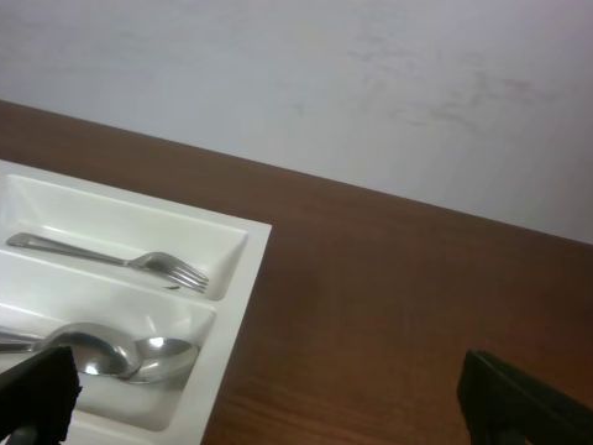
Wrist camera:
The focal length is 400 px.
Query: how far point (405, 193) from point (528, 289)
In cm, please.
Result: 21.3 centimetres
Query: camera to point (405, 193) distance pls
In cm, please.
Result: 62.1 centimetres
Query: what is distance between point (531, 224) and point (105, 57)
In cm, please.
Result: 68.4 centimetres
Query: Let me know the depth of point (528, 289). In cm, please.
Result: 47.6 centimetres
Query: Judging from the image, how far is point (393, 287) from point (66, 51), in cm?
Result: 58.2 centimetres
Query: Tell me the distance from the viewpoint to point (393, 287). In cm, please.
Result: 42.3 centimetres
